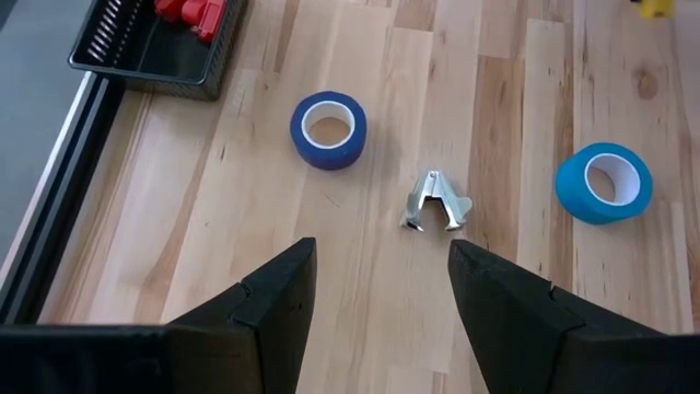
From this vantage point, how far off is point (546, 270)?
Its depth is about 27.9 centimeters.
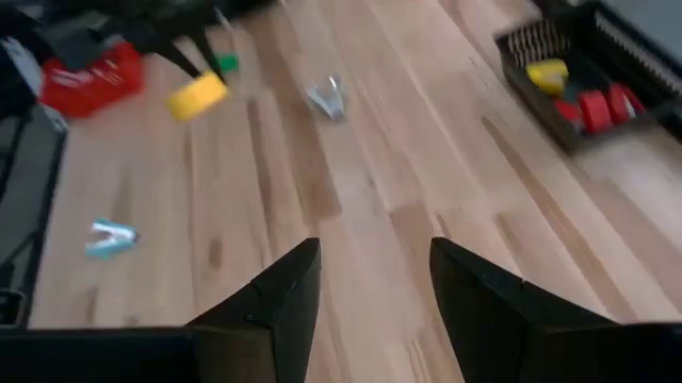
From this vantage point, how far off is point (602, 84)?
Its depth is about 35.8 centimeters.
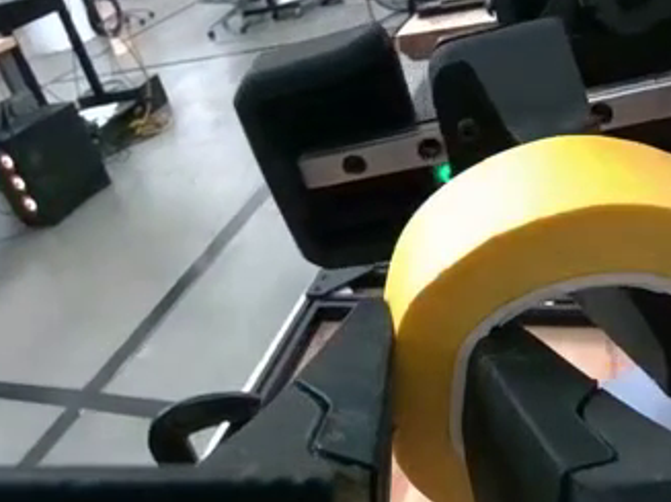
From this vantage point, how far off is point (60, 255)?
Its depth is about 319.3 centimeters.
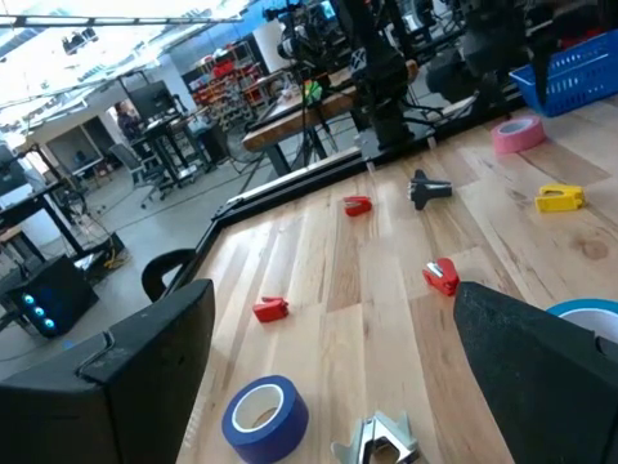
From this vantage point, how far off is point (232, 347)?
Its depth is about 44.0 centimeters.
